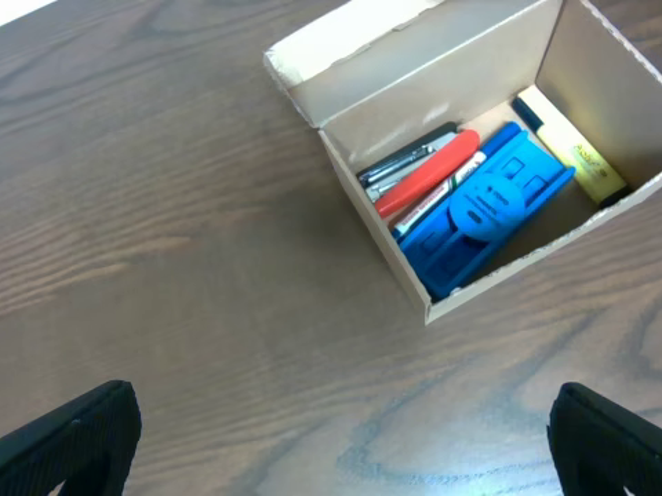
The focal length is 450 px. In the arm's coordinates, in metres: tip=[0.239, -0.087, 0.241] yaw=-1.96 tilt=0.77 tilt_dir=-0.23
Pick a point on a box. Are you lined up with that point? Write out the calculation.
Box: at (439, 61)
Where the gripper would land if lowered straight down: (391, 394)
Gap right in the picture ~ 0.041 m
Gap up in the picture ~ 0.205 m
Picture right, in the arm's axes = (cos(yaw), sin(yaw)) = (cos(-1.96), sin(-1.96)) = (-0.379, -0.925)
Picture up, in the arm's axes = (-sin(yaw), cos(yaw)) = (0.925, -0.379)
Move = gap right * picture right + gap up * picture up = 0.041 * (-0.379, -0.925) + 0.205 * (0.925, -0.379) = (0.174, -0.116) m
New position = tip + move = (0.239, -0.087) + (0.174, -0.116) = (0.413, -0.203) m
Distance to move = sqrt(0.174**2 + (-0.116)**2) = 0.209 m
Lined up (within 0.02 m)? 0.209 >= 0.02, so no
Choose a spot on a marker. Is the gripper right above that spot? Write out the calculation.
Marker: at (509, 131)
Where the gripper would land if lowered straight down: (391, 394)
Gap right in the picture ~ 0.102 m
Gap up in the picture ~ 0.203 m
Picture right, in the arm's axes = (cos(yaw), sin(yaw)) = (cos(-1.96), sin(-1.96)) = (-0.379, -0.925)
Picture up, in the arm's axes = (-sin(yaw), cos(yaw)) = (0.925, -0.379)
Move = gap right * picture right + gap up * picture up = 0.102 * (-0.379, -0.925) + 0.203 * (0.925, -0.379) = (0.149, -0.171) m
New position = tip + move = (0.239, -0.087) + (0.149, -0.171) = (0.388, -0.258) m
Distance to move = sqrt(0.149**2 + (-0.171)**2) = 0.227 m
Lined up (within 0.02 m)? 0.227 >= 0.02, so no
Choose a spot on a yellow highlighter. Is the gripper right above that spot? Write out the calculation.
Yellow highlighter: at (599, 178)
Where the gripper would land if lowered straight down: (391, 394)
Gap right in the picture ~ 0.163 m
Gap up in the picture ~ 0.158 m
Picture right, in the arm's axes = (cos(yaw), sin(yaw)) = (cos(-1.96), sin(-1.96)) = (-0.379, -0.925)
Picture up, in the arm's axes = (-sin(yaw), cos(yaw)) = (0.925, -0.379)
Move = gap right * picture right + gap up * picture up = 0.163 * (-0.379, -0.925) + 0.158 * (0.925, -0.379) = (0.084, -0.211) m
New position = tip + move = (0.239, -0.087) + (0.084, -0.211) = (0.323, -0.298) m
Distance to move = sqrt(0.084**2 + (-0.211)**2) = 0.227 m
Lined up (within 0.02 m)? 0.227 >= 0.02, so no
